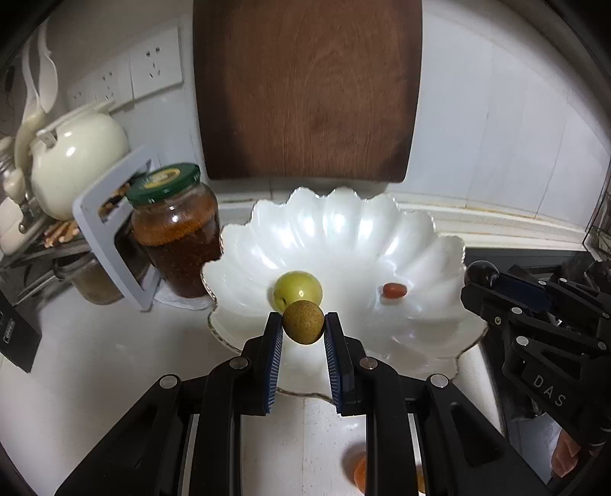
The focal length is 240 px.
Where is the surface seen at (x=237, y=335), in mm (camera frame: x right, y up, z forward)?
(-52, -61, 177)

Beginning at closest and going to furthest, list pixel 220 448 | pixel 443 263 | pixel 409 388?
pixel 220 448 → pixel 409 388 → pixel 443 263

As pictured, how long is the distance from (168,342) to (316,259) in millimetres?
211

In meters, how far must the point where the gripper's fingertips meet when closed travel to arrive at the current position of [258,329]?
0.10

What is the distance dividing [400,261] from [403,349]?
0.13 m

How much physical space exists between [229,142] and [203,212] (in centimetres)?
10.7

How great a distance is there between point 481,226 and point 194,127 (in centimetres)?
51.9

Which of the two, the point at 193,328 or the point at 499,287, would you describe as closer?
the point at 499,287

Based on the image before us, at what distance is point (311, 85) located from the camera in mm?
211

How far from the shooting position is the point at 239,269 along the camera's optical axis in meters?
0.25

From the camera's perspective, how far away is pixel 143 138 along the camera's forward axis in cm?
26.3

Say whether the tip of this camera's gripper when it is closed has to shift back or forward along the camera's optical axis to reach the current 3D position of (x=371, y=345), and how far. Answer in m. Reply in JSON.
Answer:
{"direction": "forward", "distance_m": 0.085}

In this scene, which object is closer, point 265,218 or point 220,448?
point 220,448

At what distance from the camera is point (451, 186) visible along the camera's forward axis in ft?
1.06

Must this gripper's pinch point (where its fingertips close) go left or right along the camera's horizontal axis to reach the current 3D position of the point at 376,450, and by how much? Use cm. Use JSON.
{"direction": "right", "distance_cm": 1.9}

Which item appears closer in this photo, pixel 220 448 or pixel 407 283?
pixel 220 448

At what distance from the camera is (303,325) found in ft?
0.36

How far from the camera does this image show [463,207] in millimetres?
348

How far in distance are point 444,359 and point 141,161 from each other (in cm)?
40.0

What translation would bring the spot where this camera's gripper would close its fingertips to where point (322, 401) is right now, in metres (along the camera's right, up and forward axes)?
(0.018, -0.094, 0.054)

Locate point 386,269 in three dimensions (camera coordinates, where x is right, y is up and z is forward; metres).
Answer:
(0.109, -0.014, 0.293)

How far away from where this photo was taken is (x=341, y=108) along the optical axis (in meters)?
0.23

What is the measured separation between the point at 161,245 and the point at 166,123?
199 mm

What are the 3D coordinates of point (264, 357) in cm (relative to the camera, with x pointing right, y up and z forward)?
(-1.5, -3.8, 8.4)

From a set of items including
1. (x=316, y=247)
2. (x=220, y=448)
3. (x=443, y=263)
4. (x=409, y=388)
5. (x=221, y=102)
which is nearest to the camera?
(x=220, y=448)

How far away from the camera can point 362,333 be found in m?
0.23

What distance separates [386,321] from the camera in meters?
0.23
